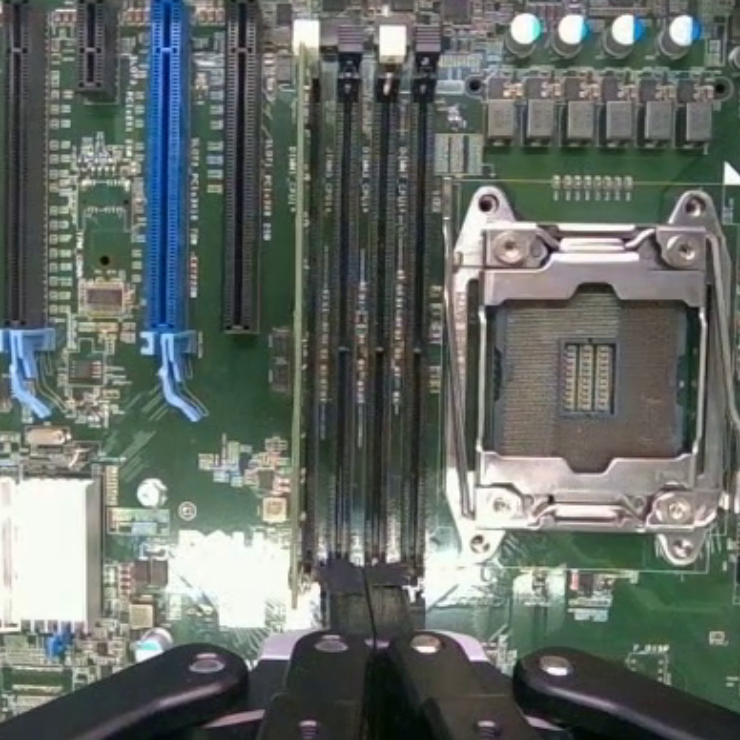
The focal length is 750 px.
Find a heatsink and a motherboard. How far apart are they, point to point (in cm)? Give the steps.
Heatsink: pixel (14, 544), depth ≈ 20.5 cm
Motherboard: pixel (454, 241), depth ≈ 20.6 cm
Difference in the image plane ≈ 14.7 cm
Depth difference = 20.6 - 20.5 = 0.1 cm
Total distance = √(difference in the image plane² + depth difference²) = √(14.7² + 0.1²) = 14.7 cm
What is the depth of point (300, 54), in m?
0.18
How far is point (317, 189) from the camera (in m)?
0.21
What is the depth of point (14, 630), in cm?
21.7
